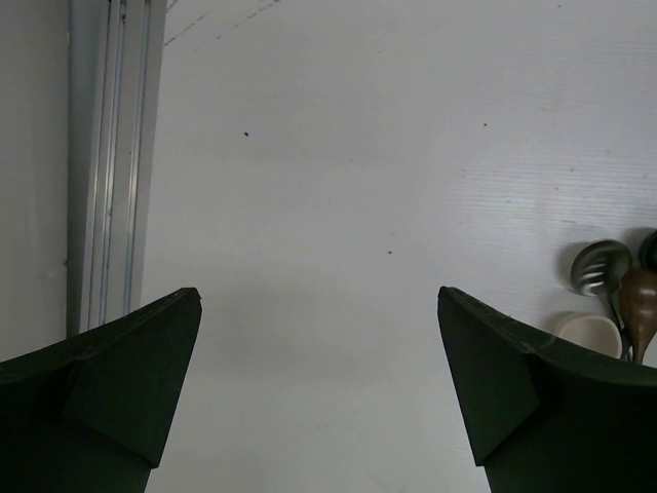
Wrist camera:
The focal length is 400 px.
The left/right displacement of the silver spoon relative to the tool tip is 21.7 centimeters right.
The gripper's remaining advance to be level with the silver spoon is 10.4 centimeters.
